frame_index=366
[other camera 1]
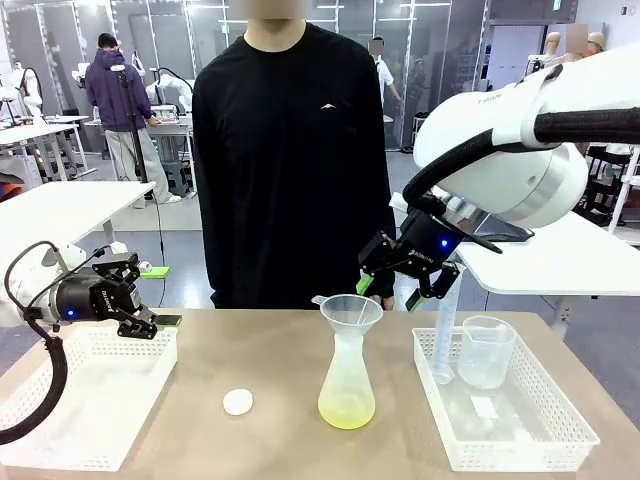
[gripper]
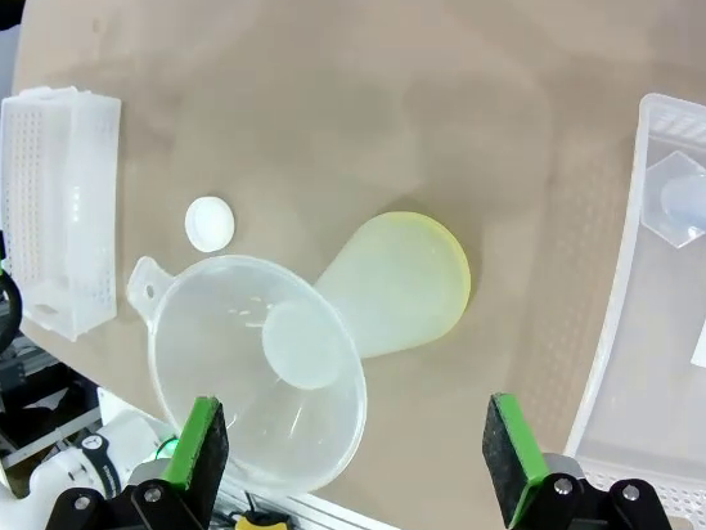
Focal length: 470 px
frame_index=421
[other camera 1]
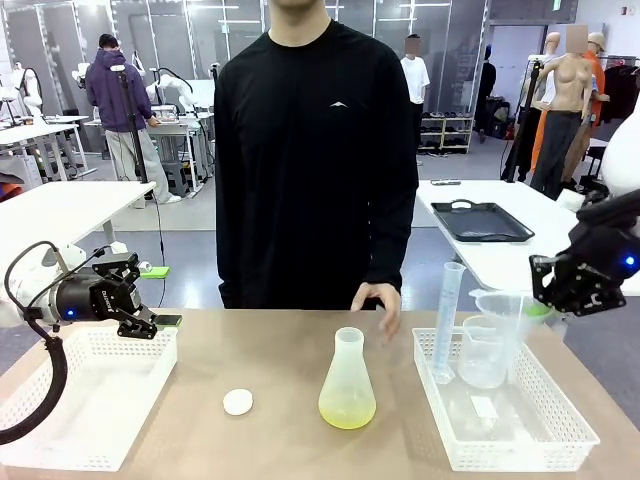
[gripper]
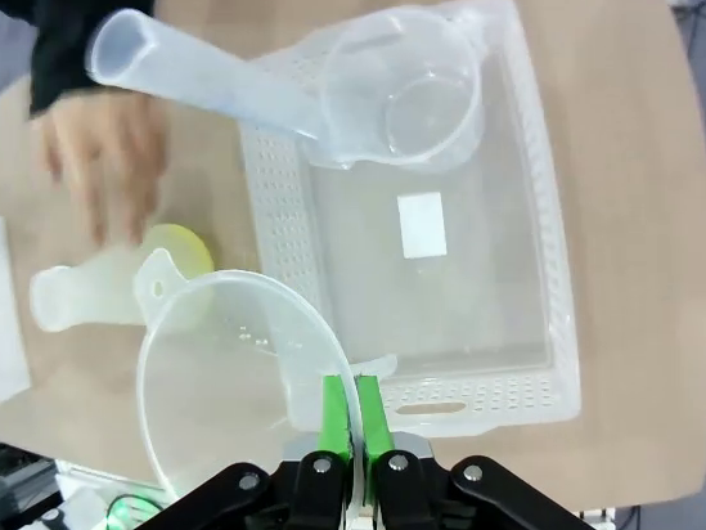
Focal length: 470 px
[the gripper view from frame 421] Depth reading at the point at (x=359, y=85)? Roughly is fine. 0.33m, roughly.
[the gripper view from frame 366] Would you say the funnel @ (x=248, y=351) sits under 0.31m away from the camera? yes
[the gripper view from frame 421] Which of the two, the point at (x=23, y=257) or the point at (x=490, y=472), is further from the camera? That would be the point at (x=23, y=257).
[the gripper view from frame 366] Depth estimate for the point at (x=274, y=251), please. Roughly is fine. Depth: 0.42m.
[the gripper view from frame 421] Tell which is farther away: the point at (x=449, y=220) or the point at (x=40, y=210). The farther one is the point at (x=40, y=210).
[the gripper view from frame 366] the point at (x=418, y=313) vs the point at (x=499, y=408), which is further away The point at (x=418, y=313), it's more distant.
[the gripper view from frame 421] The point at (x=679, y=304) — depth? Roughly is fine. Depth: 0.31m.
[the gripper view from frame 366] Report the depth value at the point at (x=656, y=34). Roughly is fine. Close to 0.25m.
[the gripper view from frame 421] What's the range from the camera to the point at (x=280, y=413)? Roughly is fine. Its depth is about 0.18m.
